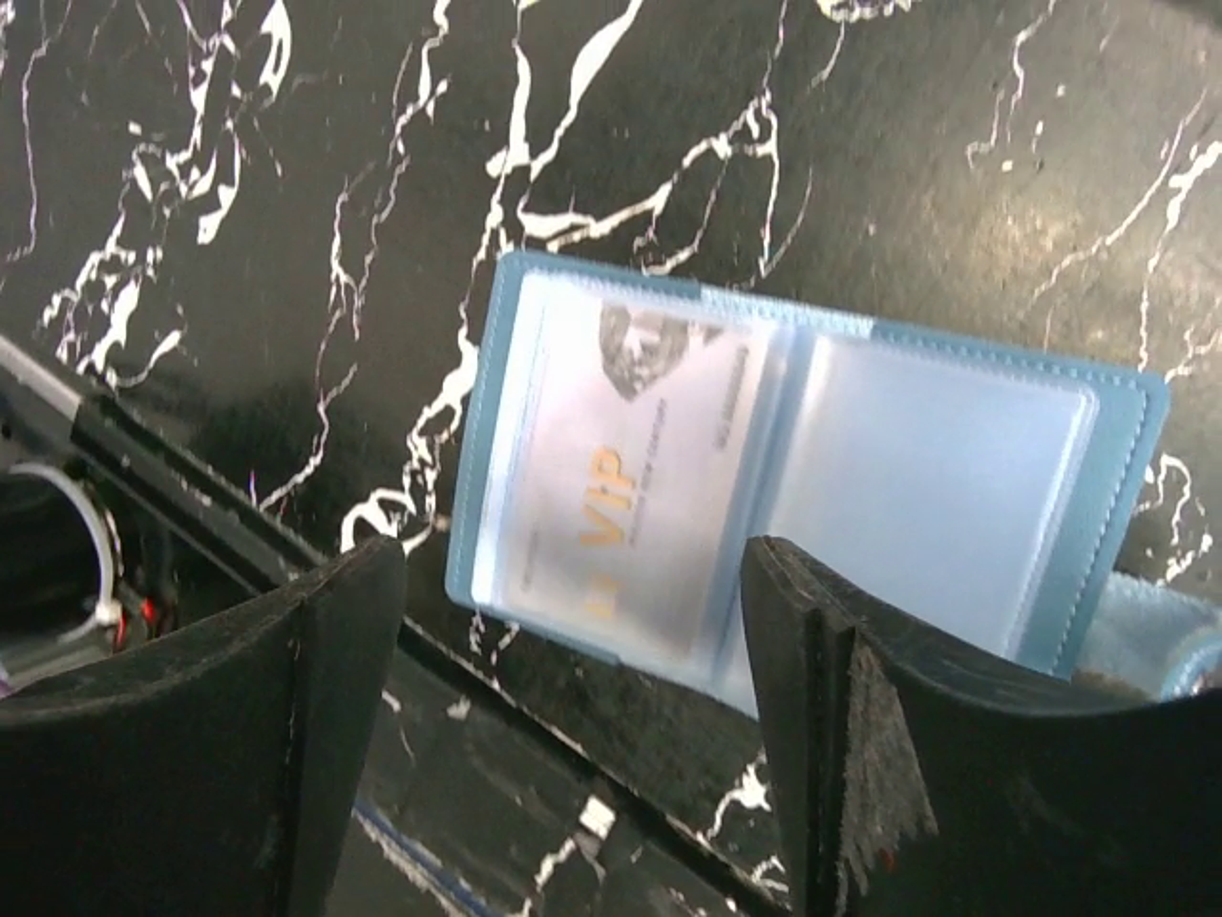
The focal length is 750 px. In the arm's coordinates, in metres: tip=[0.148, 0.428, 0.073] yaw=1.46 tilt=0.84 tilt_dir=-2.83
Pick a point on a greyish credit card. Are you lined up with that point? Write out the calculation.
Greyish credit card: at (642, 392)
Spot straight below the gripper: (651, 509)
Gap right in the image ≈ -0.002 m
Gap up in the image ≈ 0.029 m
Image right, in the arm's axes = (cos(yaw), sin(yaw)) = (cos(1.46), sin(1.46)) = (0.111, 0.994)
Image up, in the arm's axes = (-sin(yaw), cos(yaw)) = (-0.994, 0.111)
Move = gap right × image right + gap up × image up = -0.002 × (0.111, 0.994) + 0.029 × (-0.994, 0.111) = (-0.029, 0.001) m
Target = tip + move = (0.148, 0.428) + (-0.029, 0.001) = (0.119, 0.429) m
Distance to move = √((-0.029)² + 0.001²) = 0.029 m
Lined up (within 0.02 m)? 0.029 ≥ 0.02, so no
